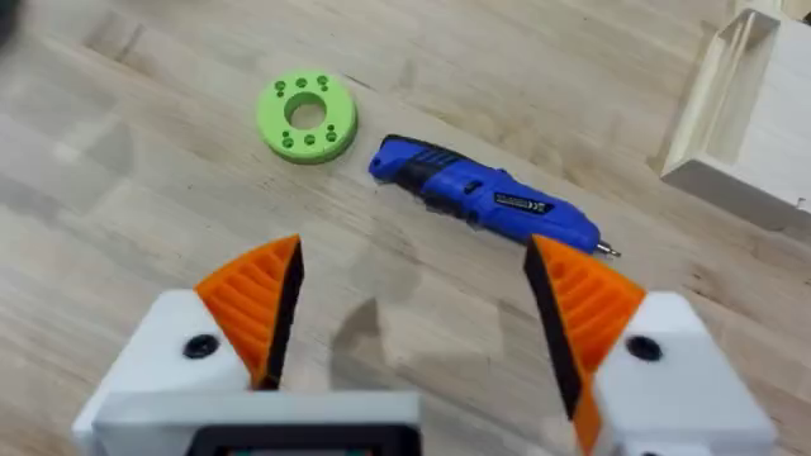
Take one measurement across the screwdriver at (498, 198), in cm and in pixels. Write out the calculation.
True span ≈ 5.2 cm
Endpoints: (486, 230), (508, 173)
Span in the image = √((508 − 486)² + (230 − 173)²) = 61 px
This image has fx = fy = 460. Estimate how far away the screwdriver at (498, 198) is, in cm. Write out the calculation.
Depth = focal length × true span ÷ span in the image = 460 × 5.2 ÷ 61 = 39.2 cm
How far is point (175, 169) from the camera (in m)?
0.419
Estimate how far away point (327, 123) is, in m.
0.416
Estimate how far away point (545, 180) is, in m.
0.437
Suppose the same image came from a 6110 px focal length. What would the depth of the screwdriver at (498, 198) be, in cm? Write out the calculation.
Depth = focal length × true span ÷ span in the image = 6110 × 5.2 ÷ 61 = 520.9 cm
